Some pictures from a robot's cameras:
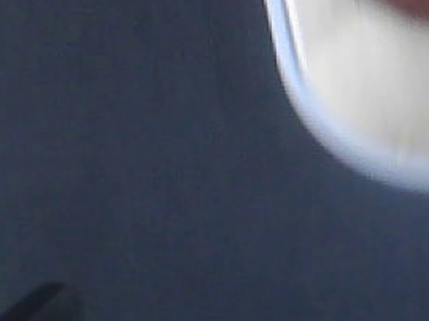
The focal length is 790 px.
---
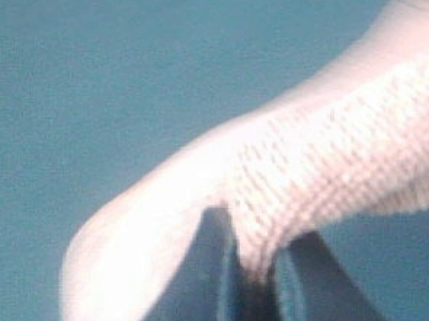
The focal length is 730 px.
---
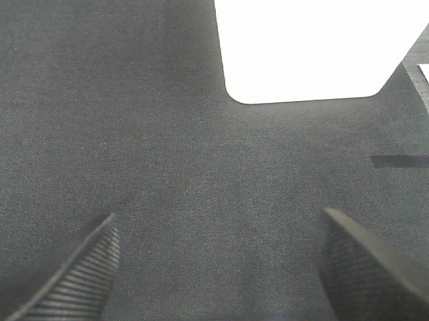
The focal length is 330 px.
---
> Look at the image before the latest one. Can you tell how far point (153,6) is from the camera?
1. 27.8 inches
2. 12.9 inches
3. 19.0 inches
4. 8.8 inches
3
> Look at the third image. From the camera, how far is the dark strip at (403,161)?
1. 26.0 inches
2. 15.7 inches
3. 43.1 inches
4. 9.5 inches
2
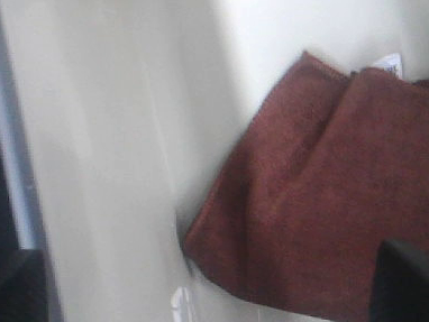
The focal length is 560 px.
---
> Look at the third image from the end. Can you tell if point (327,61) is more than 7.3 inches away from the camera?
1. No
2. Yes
2
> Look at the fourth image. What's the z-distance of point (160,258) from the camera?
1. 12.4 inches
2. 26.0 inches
1
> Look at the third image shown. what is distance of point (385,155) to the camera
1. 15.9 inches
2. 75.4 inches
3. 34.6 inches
1
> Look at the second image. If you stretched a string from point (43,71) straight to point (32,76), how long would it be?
0.3 inches
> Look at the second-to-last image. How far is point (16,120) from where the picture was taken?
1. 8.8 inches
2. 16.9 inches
2
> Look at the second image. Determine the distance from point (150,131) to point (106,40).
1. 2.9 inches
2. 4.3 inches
1
